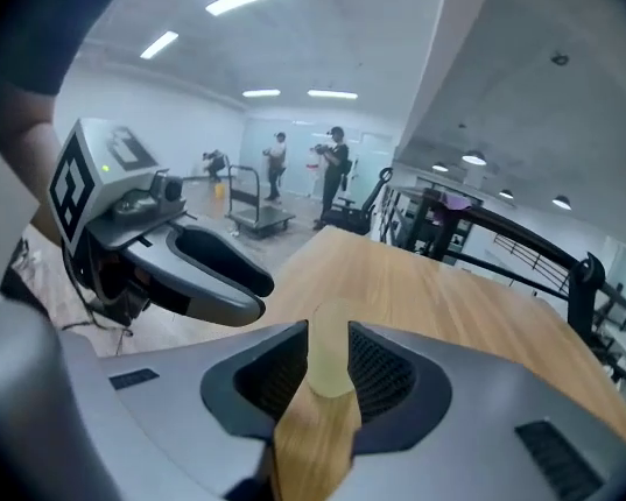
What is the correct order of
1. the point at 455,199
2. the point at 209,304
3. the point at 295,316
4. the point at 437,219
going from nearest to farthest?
the point at 209,304
the point at 295,316
the point at 455,199
the point at 437,219

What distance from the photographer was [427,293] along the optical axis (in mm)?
399

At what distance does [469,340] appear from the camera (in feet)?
0.852

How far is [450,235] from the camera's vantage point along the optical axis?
666mm

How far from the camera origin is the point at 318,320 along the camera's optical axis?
0.277 metres

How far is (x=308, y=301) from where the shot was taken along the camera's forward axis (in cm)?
31.3

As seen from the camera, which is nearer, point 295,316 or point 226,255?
point 226,255

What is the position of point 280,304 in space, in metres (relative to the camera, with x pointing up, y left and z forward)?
(-0.092, 0.056, 0.294)

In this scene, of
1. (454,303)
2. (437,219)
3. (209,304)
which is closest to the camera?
(209,304)

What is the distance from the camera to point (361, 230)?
6.647 ft

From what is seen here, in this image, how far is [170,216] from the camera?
0.134 meters

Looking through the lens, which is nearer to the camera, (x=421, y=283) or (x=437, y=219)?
(x=421, y=283)

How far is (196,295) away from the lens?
8.8 centimetres

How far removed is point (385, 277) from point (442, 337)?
20.0cm

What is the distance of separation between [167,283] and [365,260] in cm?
47.9

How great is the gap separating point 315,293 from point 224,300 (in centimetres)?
25.6

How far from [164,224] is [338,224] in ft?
6.463

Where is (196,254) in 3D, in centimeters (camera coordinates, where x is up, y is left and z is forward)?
(-0.5, 11.4, 15.6)

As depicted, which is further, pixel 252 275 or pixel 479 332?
pixel 479 332

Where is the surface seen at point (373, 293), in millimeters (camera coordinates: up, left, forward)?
(-95, -132, 368)

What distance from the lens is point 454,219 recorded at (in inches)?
24.84

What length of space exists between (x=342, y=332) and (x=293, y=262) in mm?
208

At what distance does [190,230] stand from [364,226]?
2028 mm
